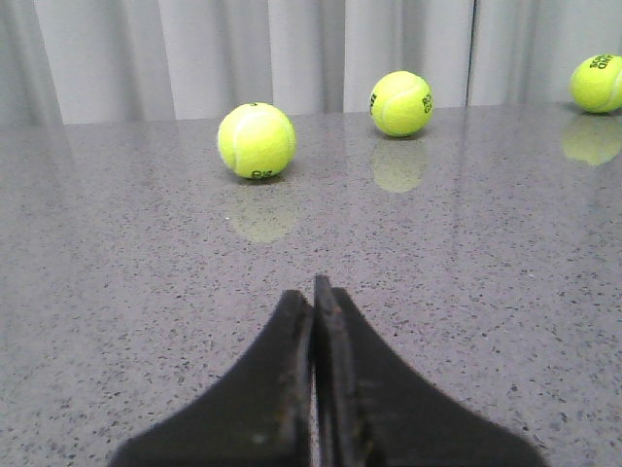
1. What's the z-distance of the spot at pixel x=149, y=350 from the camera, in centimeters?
Approximately 22.9 centimeters
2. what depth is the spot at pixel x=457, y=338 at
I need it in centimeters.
Approximately 22.5 centimeters
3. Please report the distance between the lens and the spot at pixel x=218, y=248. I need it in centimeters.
Approximately 31.6 centimeters
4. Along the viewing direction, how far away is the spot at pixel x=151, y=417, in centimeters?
Approximately 19.2 centimeters
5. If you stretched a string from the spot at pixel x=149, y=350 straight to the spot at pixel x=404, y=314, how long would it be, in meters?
Approximately 0.126 meters
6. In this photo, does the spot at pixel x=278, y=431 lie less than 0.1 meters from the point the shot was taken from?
Yes
